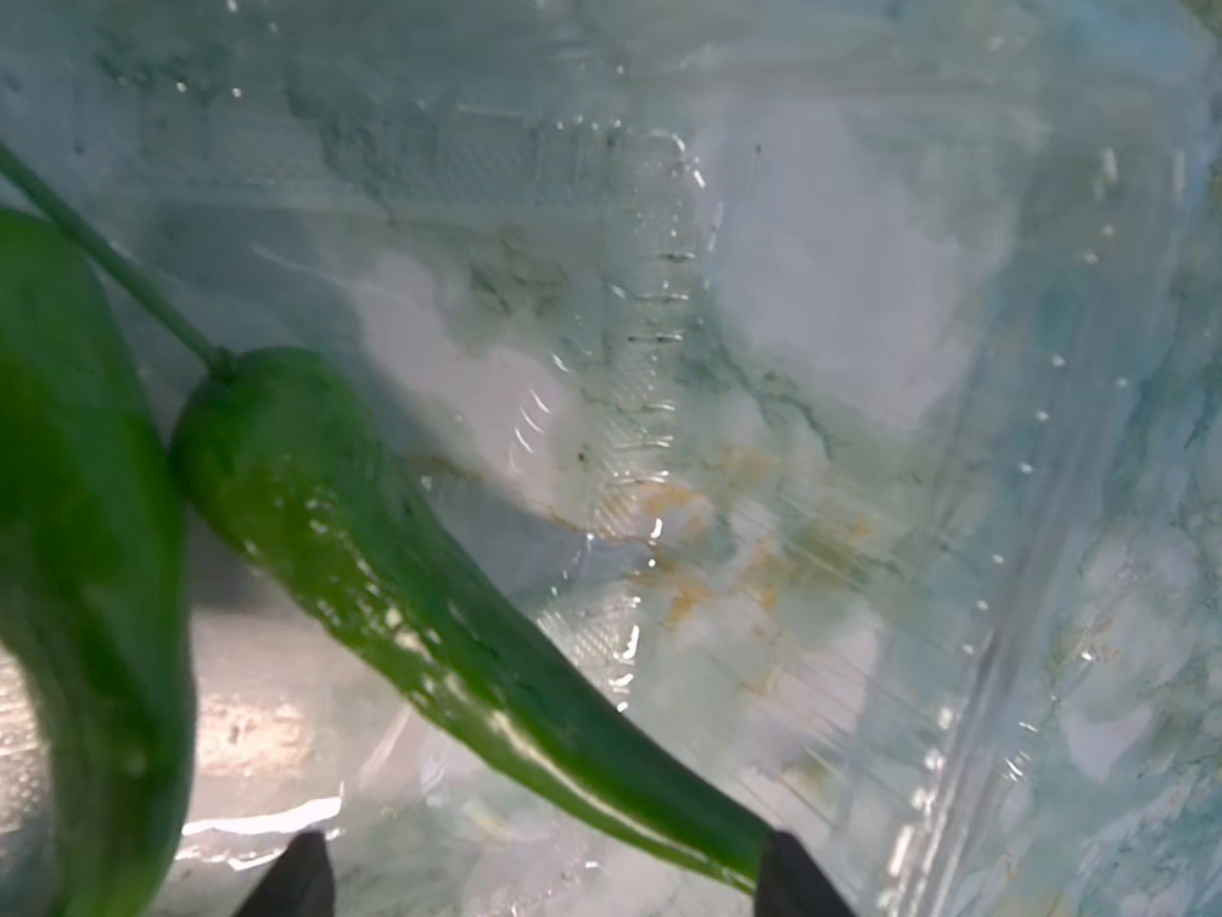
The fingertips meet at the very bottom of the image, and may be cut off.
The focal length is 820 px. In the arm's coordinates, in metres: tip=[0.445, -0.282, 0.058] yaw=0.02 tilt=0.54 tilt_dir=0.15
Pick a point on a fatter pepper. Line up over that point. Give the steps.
Fatter pepper: at (5, 485)
Spot straight below the gripper: (394, 674)
Gap right in the image ≈ -0.041 m
Gap up in the image ≈ 0.050 m
Image right, in the arm's axes = (cos(yaw), sin(yaw)) = (cos(0.02), sin(0.02)) = (1.000, 0.020)
Image up, in the arm's axes = (-sin(yaw), cos(yaw)) = (-0.020, 1.000)
Move = gap right × image right + gap up × image up = -0.041 × (1.000, 0.020) + 0.050 × (-0.020, 1.000) = (-0.042, 0.049) m
New position = tip + move = (0.445, -0.282) + (-0.042, 0.049) = (0.403, -0.233) m
Distance to move = √((-0.042)² + 0.049²) = 0.065 m
Lined up before the move (within 0.02 m)? 0.065 ≥ 0.02, so no
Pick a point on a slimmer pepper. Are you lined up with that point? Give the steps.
Slimmer pepper: at (397, 614)
Spot straight below the gripper: (394, 674)
Gap right in the image ≈ -0.006 m
Gap up in the image ≈ 0.026 m
Image right, in the arm's axes = (cos(yaw), sin(yaw)) = (cos(0.02), sin(0.02)) = (1.000, 0.020)
Image up, in the arm's axes = (-sin(yaw), cos(yaw)) = (-0.020, 1.000)
Move = gap right × image right + gap up × image up = -0.006 × (1.000, 0.020) + 0.026 × (-0.020, 1.000) = (-0.007, 0.026) m
New position = tip + move = (0.445, -0.282) + (-0.007, 0.026) = (0.438, -0.256) m
Distance to move = √((-0.007)² + 0.026²) = 0.027 m
Lined up (within 0.02 m)? 0.027 ≥ 0.02, so no
